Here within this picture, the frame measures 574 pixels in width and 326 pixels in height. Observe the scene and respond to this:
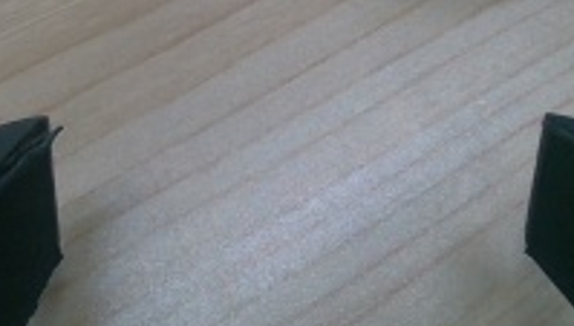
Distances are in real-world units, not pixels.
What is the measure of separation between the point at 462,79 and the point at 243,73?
45 millimetres

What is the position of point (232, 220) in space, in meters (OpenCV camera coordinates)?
(-0.010, 0.010, 0.113)

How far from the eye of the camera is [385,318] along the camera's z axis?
109 millimetres

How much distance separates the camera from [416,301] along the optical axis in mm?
111

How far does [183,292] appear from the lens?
107mm

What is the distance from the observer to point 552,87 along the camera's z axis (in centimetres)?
13.1

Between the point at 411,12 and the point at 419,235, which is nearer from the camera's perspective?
the point at 419,235

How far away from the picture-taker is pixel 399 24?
0.442 feet

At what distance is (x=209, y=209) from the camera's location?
0.373 feet

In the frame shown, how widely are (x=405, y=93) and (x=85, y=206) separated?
0.066 metres

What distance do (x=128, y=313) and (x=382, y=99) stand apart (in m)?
0.063

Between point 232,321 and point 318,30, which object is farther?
point 318,30

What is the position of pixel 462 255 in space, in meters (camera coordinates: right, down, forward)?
(0.031, 0.016, 0.115)

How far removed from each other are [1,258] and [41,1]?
0.078m

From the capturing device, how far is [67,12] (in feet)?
0.420

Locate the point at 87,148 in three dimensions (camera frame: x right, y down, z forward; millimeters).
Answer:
(-38, -3, 116)

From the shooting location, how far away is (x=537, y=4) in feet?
0.460

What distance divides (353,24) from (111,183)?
6.0 cm

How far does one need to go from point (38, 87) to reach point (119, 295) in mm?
45

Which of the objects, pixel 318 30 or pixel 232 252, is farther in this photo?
pixel 318 30

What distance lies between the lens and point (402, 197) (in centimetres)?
11.8
